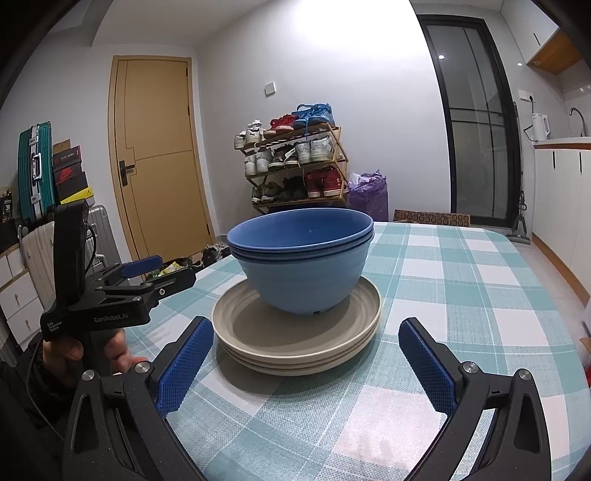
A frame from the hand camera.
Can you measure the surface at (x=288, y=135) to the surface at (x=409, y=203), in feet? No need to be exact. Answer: 3 feet.
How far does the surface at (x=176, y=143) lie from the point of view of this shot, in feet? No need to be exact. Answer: 6 feet.
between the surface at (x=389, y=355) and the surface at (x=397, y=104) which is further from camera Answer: The surface at (x=397, y=104).
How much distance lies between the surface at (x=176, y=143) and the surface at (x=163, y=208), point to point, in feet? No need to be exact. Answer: 2 feet.
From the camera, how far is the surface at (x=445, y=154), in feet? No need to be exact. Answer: 3 feet.
